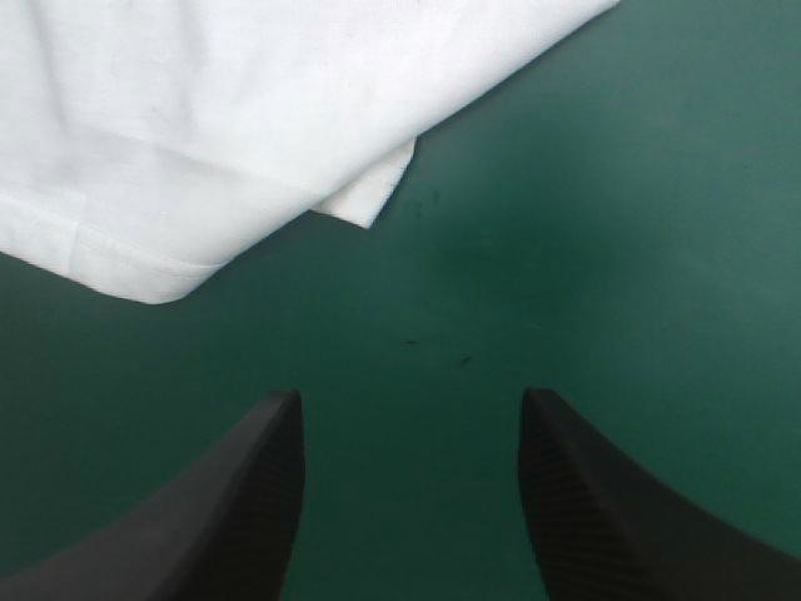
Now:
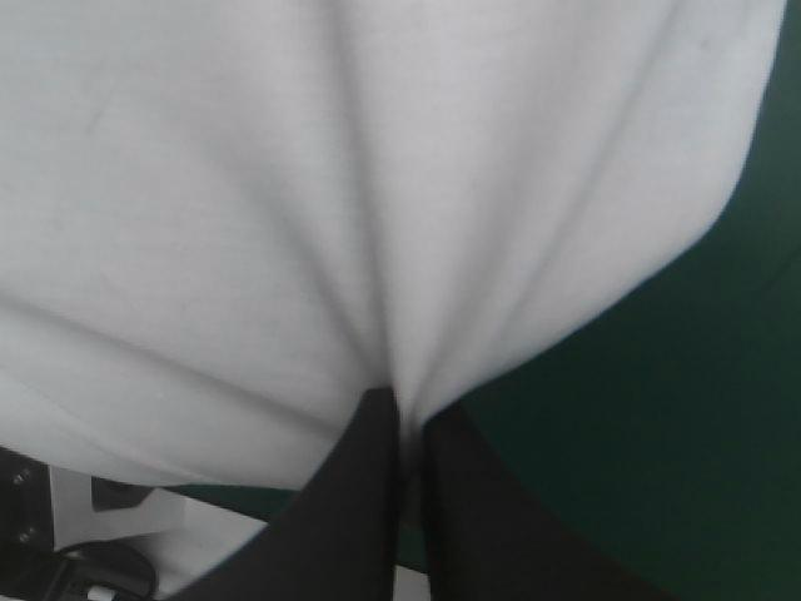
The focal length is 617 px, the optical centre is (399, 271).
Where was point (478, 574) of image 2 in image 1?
on the gripper
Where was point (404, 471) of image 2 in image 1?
on the gripper
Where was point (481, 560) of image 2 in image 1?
on the gripper
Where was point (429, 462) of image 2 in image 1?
on the gripper
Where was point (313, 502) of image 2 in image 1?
on the gripper
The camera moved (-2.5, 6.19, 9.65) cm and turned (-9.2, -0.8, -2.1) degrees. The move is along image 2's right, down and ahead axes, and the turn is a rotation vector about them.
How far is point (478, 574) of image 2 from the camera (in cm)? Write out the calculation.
In image 1: it moves with the camera, so can't triangulate
Depth ≈ 6.3 cm
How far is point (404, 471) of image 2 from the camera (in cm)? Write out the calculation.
In image 1: it moves with the camera, so can't triangulate
Depth ≈ 11.3 cm
